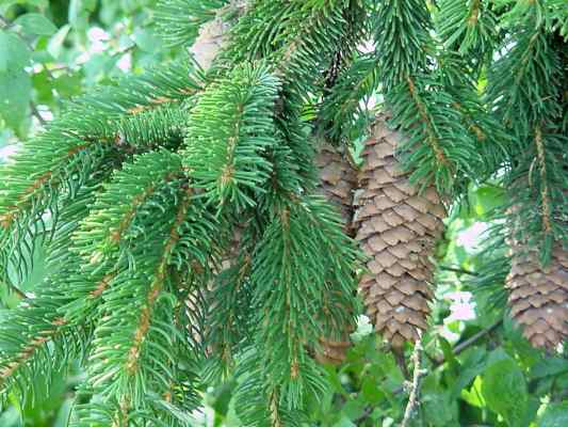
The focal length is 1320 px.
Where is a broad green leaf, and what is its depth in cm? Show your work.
Pixel: (505, 390)
Edge pixels: (498, 361), (515, 426)
Apparent size = √((515 - 498)² + (426 - 361)²) = 67 px
Actual size ≈ 4.7 cm
Distance = focal length × actual size / apparent size = 1320 × 4.7 / 67 = 92.6 cm
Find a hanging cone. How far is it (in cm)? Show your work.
Pixel: (394, 239)
Edge pixels: (386, 117), (403, 344)
Apparent size = √((403 - 386)² + (344 - 117)²) = 228 px
Actual size ≈ 12.9 cm
Distance = focal length × actual size / apparent size = 1320 × 12.9 / 228 = 74.7 cm
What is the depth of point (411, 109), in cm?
74.2
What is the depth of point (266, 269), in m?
0.706
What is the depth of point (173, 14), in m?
0.854
